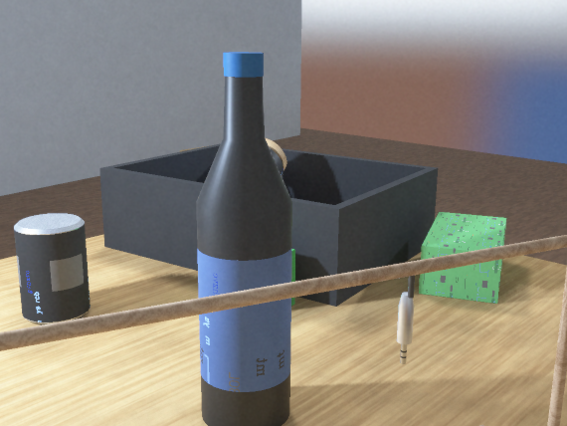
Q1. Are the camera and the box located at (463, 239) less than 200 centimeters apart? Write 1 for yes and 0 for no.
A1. 1

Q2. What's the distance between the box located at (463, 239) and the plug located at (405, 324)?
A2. 50.6 centimeters.

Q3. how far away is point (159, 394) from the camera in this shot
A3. 61.4 centimeters.

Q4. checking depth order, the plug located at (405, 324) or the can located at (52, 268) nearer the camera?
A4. The plug.

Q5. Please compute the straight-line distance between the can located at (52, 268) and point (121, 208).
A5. 26.0 centimeters.

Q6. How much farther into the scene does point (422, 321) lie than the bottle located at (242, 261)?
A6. 25.7 centimeters.

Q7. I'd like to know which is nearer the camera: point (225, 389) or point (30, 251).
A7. Point (225, 389).

